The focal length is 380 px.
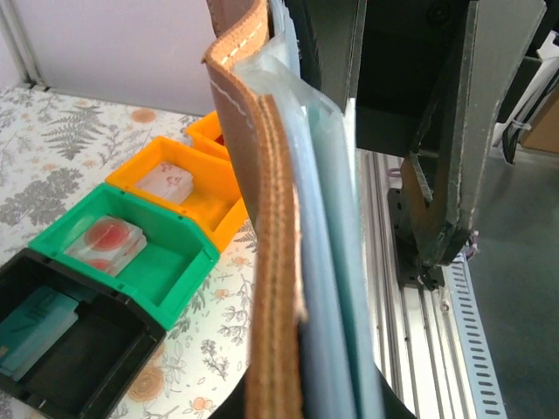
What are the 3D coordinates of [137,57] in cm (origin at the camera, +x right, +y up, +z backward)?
(-28.0, 30.3, -76.9)

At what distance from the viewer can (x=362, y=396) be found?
0.188 ft

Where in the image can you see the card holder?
(272, 263)

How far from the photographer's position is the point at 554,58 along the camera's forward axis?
63.1 cm

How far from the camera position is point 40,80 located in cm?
82.1

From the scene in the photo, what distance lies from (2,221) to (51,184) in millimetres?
85

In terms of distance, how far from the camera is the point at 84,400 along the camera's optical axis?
1.366 feet

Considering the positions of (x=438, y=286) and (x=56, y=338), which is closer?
(x=56, y=338)

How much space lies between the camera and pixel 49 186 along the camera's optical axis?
608mm

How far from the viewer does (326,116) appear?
8.0 cm

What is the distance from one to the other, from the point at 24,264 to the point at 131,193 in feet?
0.46

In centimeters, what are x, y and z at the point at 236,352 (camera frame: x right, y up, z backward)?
(-5.2, -17.4, -46.5)

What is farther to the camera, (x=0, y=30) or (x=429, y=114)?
(x=0, y=30)

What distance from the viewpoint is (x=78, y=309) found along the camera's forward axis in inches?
18.45

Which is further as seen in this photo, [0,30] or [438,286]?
[0,30]

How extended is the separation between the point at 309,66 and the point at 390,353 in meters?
0.47

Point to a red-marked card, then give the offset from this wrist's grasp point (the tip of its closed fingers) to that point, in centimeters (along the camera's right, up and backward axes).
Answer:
(105, 240), offset (-23.2, -0.6, -40.9)

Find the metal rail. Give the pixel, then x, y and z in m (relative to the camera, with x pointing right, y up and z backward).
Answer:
(424, 350), at (0.192, -0.186, -0.484)

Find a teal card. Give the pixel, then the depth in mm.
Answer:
[24, 327], 441 mm

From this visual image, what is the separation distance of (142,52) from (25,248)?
0.47m

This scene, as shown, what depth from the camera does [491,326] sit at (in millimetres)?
512
